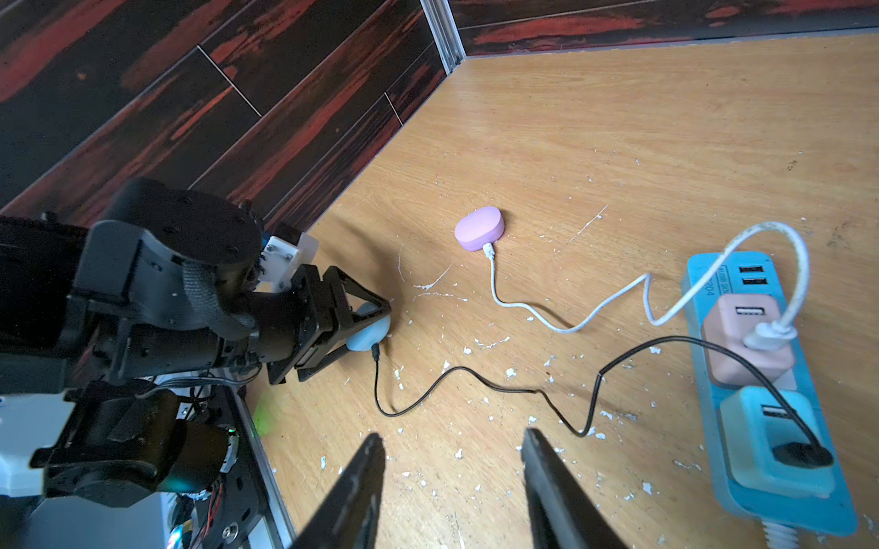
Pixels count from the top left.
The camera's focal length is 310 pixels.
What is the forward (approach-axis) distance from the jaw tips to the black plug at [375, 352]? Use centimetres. 21.1 centimetres
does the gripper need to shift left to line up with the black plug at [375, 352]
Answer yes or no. Yes
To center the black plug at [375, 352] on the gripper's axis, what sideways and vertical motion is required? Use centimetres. 8.1 centimetres to the left / 14.5 centimetres down
